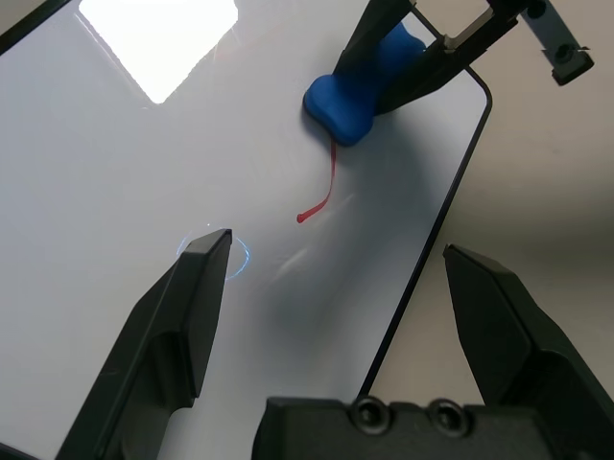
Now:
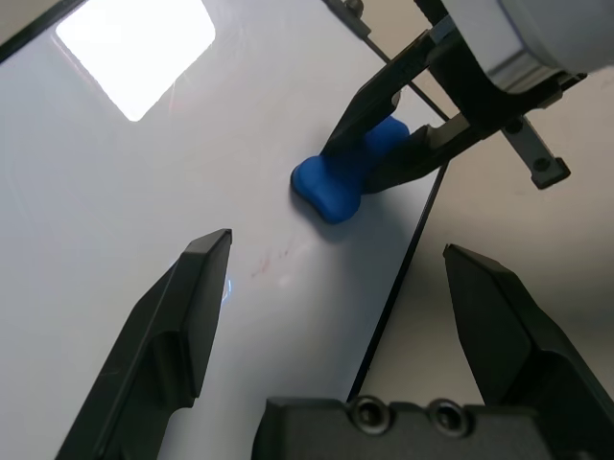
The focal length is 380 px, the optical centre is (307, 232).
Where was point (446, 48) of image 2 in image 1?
out of view
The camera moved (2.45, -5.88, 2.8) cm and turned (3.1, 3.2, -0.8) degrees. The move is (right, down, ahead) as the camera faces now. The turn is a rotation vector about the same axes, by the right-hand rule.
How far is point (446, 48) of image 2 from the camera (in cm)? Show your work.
Same point in image 1: out of view, so can't triangulate
Depth by eye ≈ 15.5 cm
